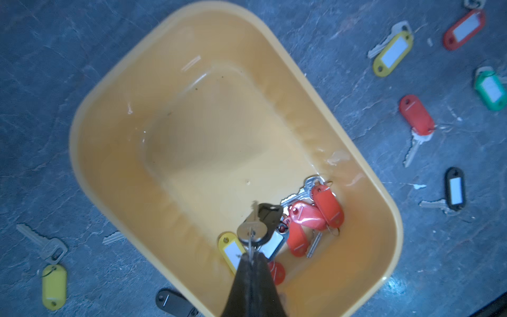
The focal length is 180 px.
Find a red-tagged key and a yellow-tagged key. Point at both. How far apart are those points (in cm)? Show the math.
Red-tagged key: at (305, 214), depth ≈ 19.4 cm
Yellow-tagged key: at (398, 47), depth ≈ 18.9 cm
Gap across the image ≈ 19.5 cm
Depth gap = 19.4 - 18.9 = 0.5 cm
Distance = √(gap across the image² + depth gap²) = √(19.5² + 0.5²) = 19.5 cm
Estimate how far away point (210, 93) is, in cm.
18.0
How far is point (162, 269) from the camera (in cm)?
12.8
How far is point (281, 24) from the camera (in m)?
0.182
